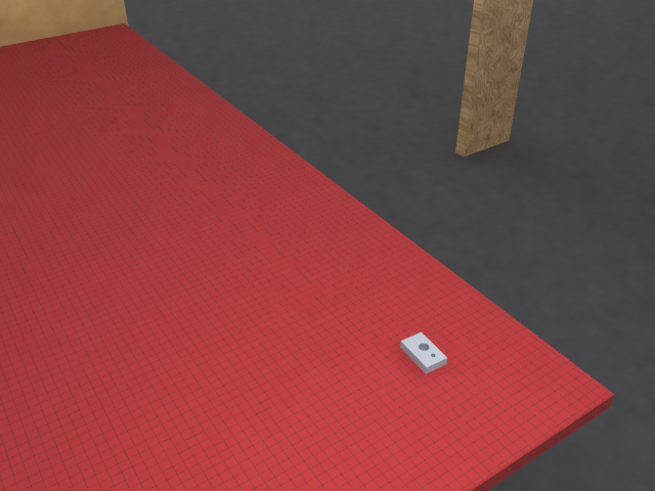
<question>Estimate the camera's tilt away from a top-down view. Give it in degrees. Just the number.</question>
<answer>54</answer>
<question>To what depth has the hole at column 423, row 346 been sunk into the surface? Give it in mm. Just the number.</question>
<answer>12</answer>
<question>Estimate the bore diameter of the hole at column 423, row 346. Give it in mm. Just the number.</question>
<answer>16</answer>
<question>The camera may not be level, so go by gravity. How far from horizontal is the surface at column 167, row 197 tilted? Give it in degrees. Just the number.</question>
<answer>0</answer>
